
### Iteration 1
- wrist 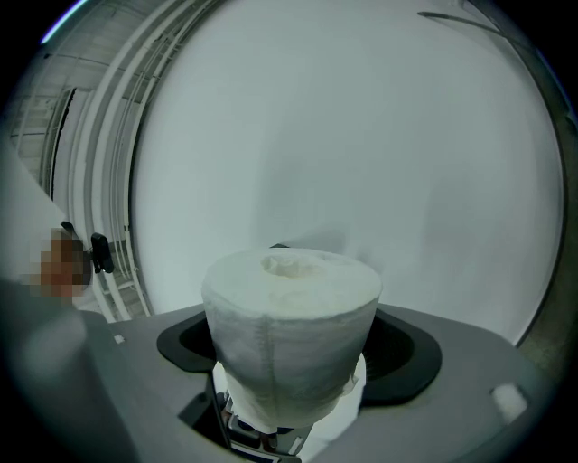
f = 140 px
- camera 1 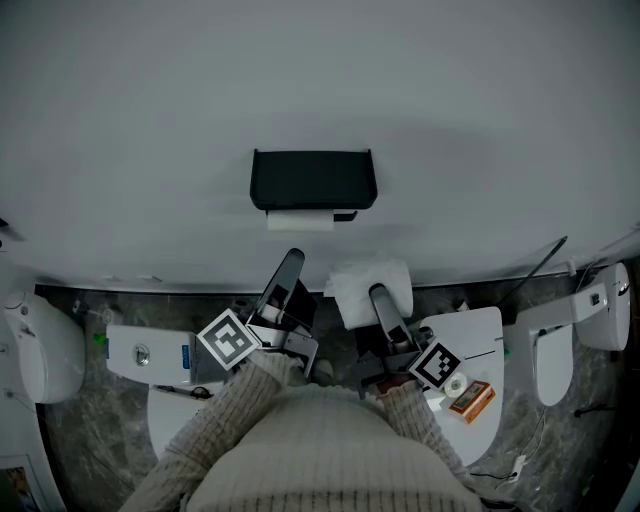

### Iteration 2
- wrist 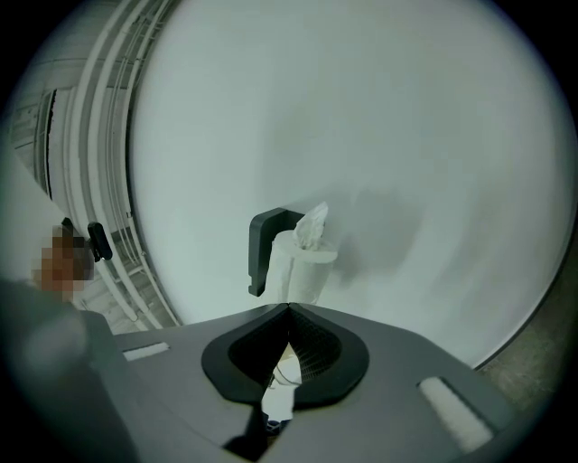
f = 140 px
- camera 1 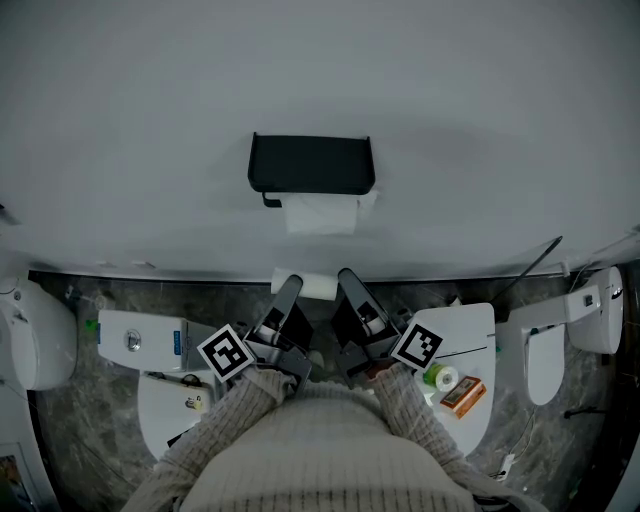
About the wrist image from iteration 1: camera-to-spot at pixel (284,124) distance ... 22.2cm
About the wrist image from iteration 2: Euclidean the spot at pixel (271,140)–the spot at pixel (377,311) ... 43.0cm
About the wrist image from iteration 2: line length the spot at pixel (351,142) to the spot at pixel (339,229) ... 14.3cm
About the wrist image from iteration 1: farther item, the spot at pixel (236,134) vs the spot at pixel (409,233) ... the spot at pixel (236,134)
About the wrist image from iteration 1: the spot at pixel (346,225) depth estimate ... 22.8cm
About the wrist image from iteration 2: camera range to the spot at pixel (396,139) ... 14.9cm
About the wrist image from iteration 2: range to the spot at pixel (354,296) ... 27.4cm
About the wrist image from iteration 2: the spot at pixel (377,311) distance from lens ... 26.9cm
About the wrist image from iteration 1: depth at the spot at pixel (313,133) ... 21.1cm
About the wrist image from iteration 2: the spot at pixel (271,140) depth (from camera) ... 21.0cm
